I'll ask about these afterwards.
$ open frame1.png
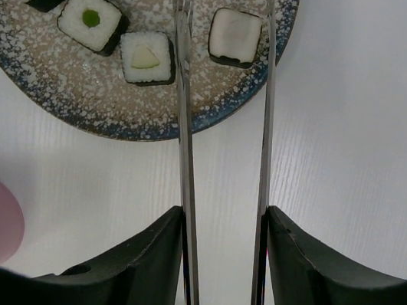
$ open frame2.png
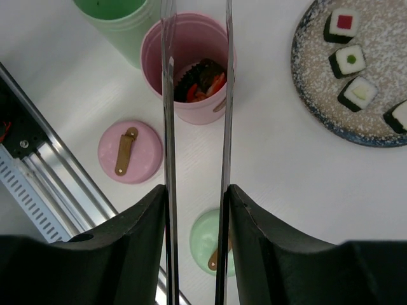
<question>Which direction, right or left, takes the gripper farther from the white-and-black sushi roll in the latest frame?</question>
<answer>Left</answer>
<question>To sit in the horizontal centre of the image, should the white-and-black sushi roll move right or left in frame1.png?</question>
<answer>Right</answer>
